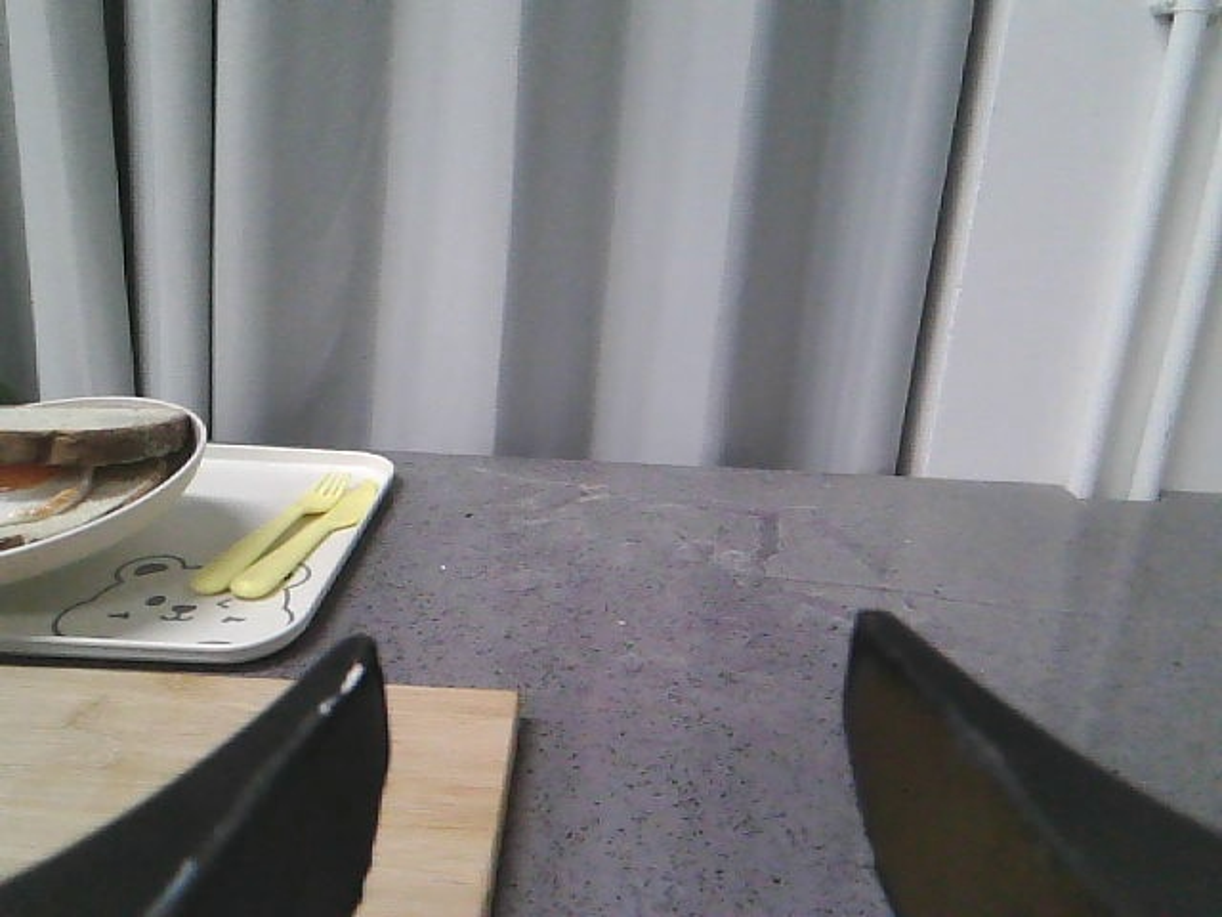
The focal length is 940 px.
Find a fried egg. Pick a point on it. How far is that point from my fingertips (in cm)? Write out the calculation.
Where the fingertips would meet: pixel (629, 694), depth ≈ 11.7 cm
Fried egg: pixel (35, 491), depth ≈ 51.5 cm
Forward = object depth - fingertip depth = 51.5 - 11.7 = 39.8 cm
Right of the fingertips ≈ -31.2 cm
Down from the fingertips ≈ -0.2 cm
Distance = √(forward² + right² + down²) = √(39.8² + (-31.2)² + (-0.2)²) = 50.6 cm
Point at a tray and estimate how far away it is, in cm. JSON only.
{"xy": [121, 602], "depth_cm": 49.2}
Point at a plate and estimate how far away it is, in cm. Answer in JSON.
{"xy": [149, 505], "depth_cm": 49.4}
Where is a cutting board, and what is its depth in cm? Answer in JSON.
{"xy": [90, 736], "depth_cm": 37.0}
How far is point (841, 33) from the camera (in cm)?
67.3
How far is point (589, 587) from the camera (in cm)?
54.3
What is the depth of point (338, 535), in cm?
57.5
